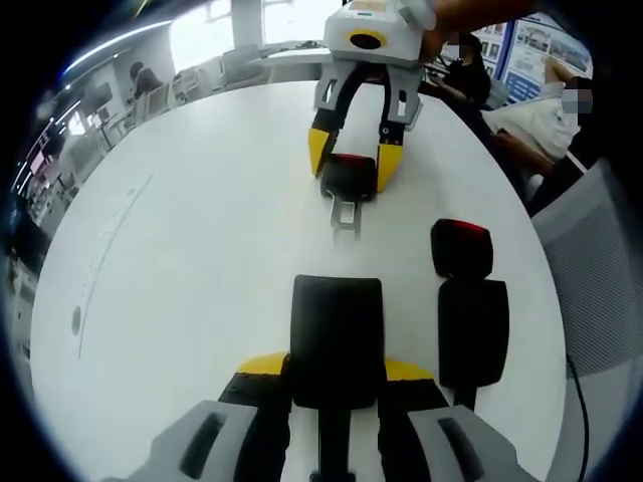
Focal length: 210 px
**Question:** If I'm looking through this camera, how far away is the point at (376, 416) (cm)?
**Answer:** 10.2 cm

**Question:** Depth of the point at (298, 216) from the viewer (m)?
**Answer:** 0.177 m

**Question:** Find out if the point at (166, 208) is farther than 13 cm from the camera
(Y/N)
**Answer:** Y

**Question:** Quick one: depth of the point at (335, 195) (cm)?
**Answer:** 18.0 cm

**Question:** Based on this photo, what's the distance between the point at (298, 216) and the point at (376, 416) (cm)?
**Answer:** 16.1 cm

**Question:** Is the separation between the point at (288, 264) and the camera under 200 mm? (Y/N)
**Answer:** Y

